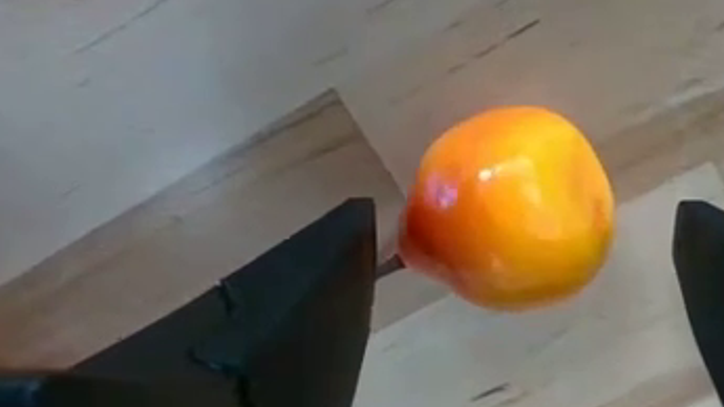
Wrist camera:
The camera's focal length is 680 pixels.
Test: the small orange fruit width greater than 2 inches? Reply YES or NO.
NO
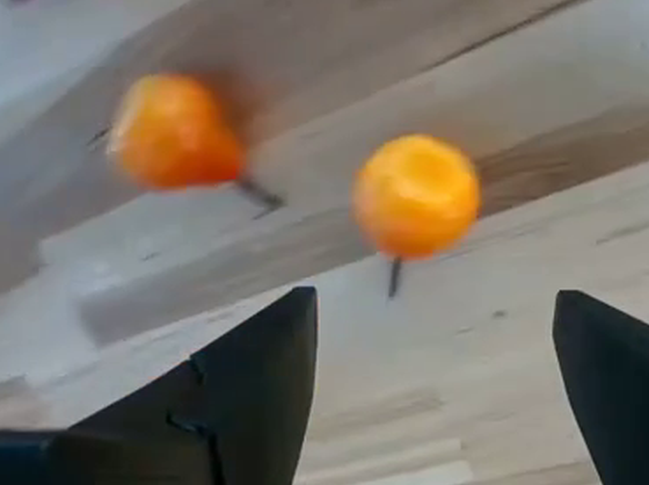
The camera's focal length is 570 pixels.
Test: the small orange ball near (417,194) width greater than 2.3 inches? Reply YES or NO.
NO
